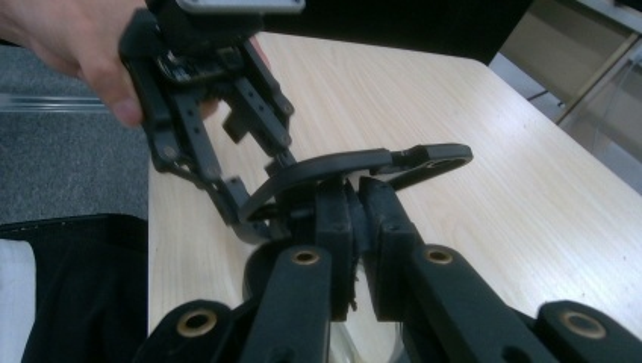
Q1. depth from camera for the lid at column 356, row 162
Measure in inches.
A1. Maybe 3.9 in.

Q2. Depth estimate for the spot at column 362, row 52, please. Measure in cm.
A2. Looks like 51.2 cm.

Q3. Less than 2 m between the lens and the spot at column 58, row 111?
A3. Yes

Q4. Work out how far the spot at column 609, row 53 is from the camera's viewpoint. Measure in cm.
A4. 114.0 cm.

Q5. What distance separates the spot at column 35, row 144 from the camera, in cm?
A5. I'd estimate 99.3 cm.

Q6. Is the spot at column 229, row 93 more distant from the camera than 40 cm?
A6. No

